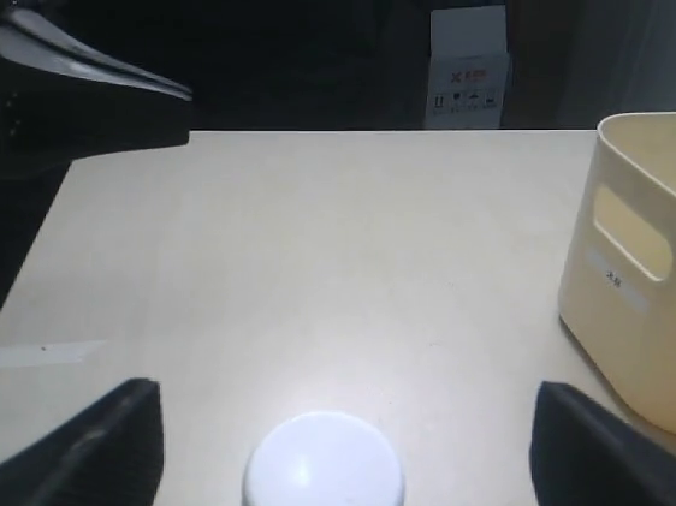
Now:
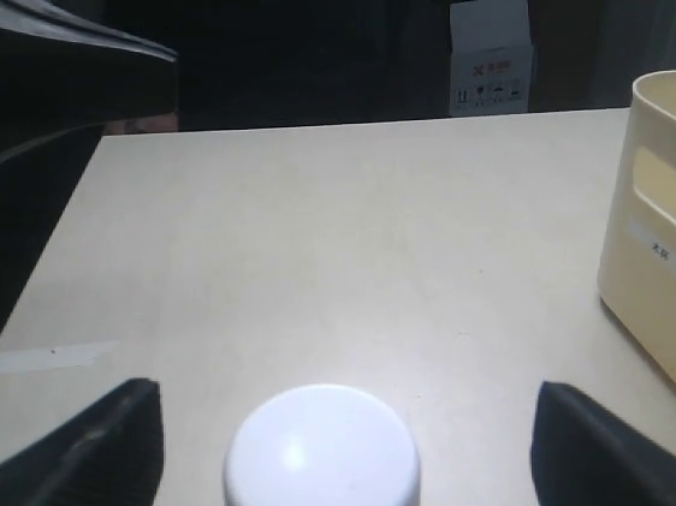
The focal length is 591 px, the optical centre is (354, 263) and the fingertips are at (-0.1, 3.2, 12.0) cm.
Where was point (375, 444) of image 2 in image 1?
[368, 465]
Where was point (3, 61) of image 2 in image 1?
[33, 96]
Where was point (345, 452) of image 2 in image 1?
[344, 471]
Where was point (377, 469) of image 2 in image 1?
[370, 486]
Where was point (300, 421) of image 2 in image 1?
[306, 444]
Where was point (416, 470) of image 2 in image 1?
[402, 487]
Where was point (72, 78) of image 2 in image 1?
[96, 113]
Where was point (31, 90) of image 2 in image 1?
[58, 123]
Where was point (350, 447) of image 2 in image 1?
[348, 467]
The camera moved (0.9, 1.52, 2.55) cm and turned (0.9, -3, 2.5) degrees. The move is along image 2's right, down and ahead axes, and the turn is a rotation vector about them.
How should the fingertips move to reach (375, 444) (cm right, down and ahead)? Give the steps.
In image 1: (368, 465)
Lens distortion: small
With the camera's turn undone = (368, 465) rotated by (-0.9, 3, -2.5) degrees = (408, 475)
Disparity in x = 408 - 375 = 33 px
Pixels from centre = 408 - 354 = 54 px
Depth = (focal length × move right - pixels from centre × move ahead) / disparity = (591 × 0.9 - 54 × 2.55) / 33 = (531.9 - 137.7) / 33 = 394.2 / 33 = 11.9 cm
Right of the camera = (x - centre x) × depth / focal length = (375 - 354) × 11.9 / 591 = 0.4 cm
Down from the camera = (y - centre y) × depth / focal length = (444 - 263) × 11.9 / 591 = 3.6 cm
Offset = (right, down, depth) - fingertips = (0.4, 3.6, 11.9) - (-0.1, 3.2, 12.0) = (0.5, 0.4, -0.1) cm
Between the fingers? yes
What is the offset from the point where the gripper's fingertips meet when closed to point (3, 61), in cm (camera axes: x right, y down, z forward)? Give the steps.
In image 1: (33, 96)
Lens distortion: small
With the camera's turn undone = (33, 96) rotated by (-0.9, 3, -2.5) degrees = (67, 123)
Disparity in x = 67 - 3 = 64 px
Pixels from centre = 67 - 354 = -287 px
Depth = (focal length × move right - pixels from centre × move ahead) / disparity = (591 × 0.9 - (-287) × 2.55) / 64 = (531.9 - (-731.85)) / 64 = 1263.75 / 64 = 19.7 cm
Right of the camera ≈ -11.6 cm
Down from the camera ≈ -6.6 cm
Offset = (right, down, depth) - fingertips = (-11.6, -6.6, 19.7) - (-0.1, 3.2, 12.0) = (-11.5, -9.8, 7.7) cm
Between the fingers? no
